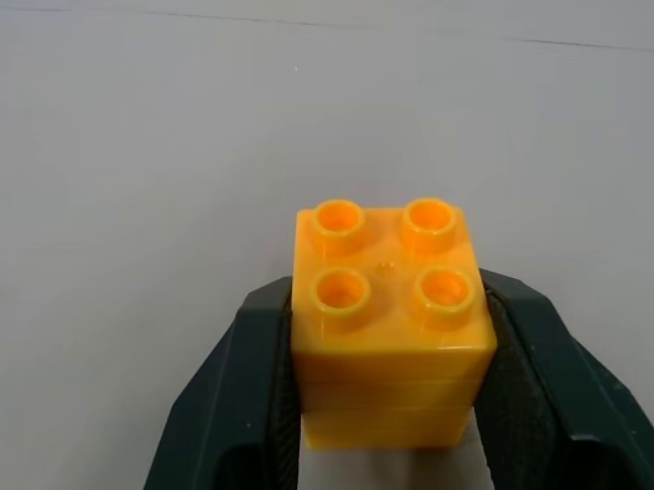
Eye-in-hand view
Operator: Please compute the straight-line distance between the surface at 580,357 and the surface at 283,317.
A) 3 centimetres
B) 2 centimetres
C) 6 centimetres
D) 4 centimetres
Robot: D
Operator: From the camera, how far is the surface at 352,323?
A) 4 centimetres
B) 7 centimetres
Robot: B
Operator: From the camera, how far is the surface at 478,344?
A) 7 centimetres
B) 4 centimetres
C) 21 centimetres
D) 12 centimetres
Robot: A
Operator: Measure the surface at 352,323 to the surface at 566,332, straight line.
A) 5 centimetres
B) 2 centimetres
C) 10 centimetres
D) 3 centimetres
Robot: D
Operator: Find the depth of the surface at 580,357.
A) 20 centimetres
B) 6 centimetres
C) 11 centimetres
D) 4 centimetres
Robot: B
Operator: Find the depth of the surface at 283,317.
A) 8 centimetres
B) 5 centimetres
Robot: A
